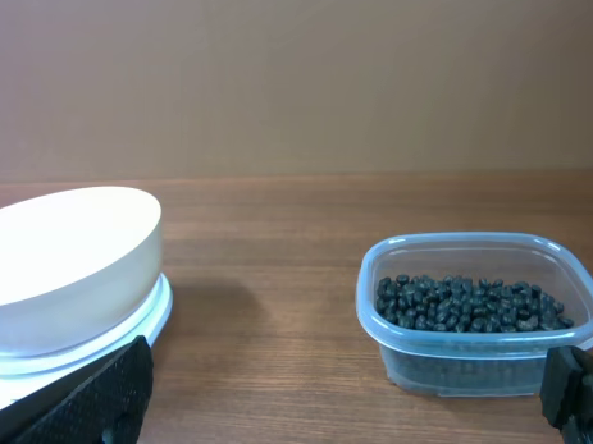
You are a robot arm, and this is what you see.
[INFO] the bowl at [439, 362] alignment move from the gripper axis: Right 5.4 cm, then down 12.4 cm
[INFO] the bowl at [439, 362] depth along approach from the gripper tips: 12.8 cm
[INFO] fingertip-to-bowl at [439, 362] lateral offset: Right 5.4 cm
